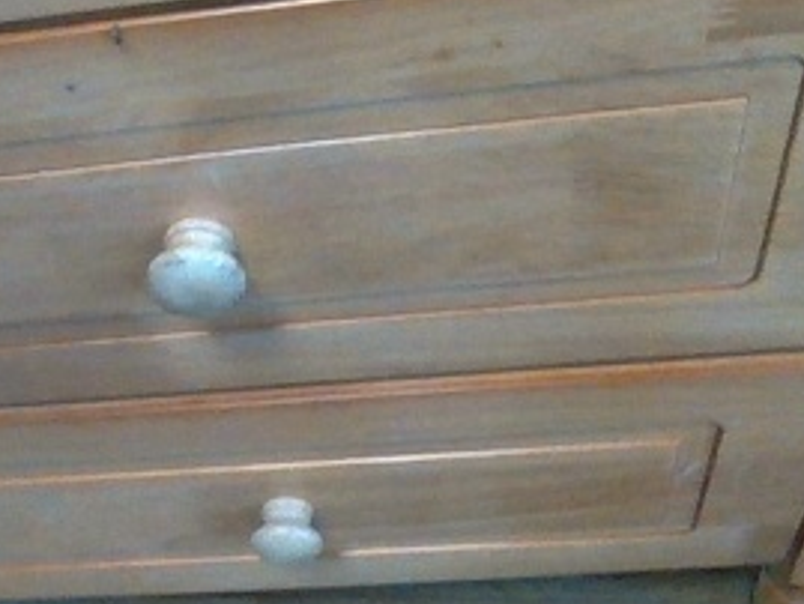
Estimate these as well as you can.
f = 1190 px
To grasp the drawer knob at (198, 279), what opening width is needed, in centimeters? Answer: Something like 2.3 cm.
